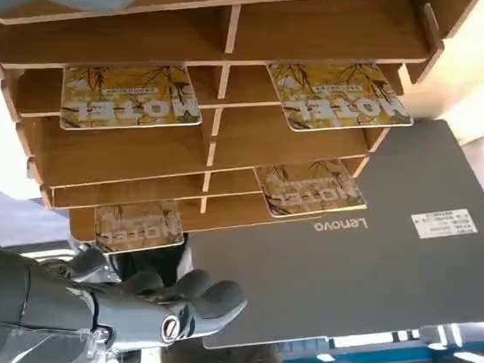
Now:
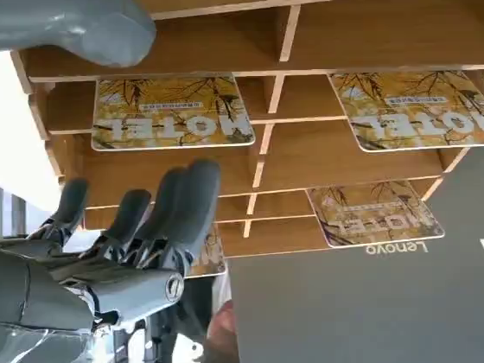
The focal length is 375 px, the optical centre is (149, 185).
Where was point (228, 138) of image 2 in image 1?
[179, 119]
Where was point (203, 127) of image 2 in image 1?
[158, 109]
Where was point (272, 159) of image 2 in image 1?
[222, 140]
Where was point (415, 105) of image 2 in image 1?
[336, 92]
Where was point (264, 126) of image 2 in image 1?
[214, 111]
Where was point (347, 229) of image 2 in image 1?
[287, 201]
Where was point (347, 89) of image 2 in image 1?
[282, 78]
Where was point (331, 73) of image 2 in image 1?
[269, 63]
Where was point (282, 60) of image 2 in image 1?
[227, 51]
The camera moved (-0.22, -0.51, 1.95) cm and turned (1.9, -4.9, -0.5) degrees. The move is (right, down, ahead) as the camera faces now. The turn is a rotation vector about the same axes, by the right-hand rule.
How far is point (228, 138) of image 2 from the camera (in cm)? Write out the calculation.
Match in image 1: (179, 119)
Lens distortion: small
Without the rotation = (179, 119) rotated by (-1.9, 4.9, 0.5) degrees = (212, 132)
Disparity in x = 212 − 228 = -16 px
Pixels from centre = 212 − 149 = 63 px
Depth = (focal length × move right − pixels from centre × move ahead) / disparity = (375 × (-0.22) − 63 × 1.95) / (-16) = (-82.5 − 122.85) / (-16) = -205.35 / (-16) = 12.8 cm
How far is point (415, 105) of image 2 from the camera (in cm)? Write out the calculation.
Match in image 1: (336, 92)
Lens distortion: small
Without the rotation = (336, 92) rotated by (-1.9, 4.9, 0.5) degrees = (377, 103)
Disparity in x = 377 − 415 = -38 px
Pixels from centre = 377 − 149 = 228 px
Depth = (focal length × move right − pixels from centre × move ahead) / disparity = (375 × (-0.22) − 228 × 1.95) / (-38) = (-82.5 − 444.6) / (-38) = -527.1 / (-38) = 13.9 cm
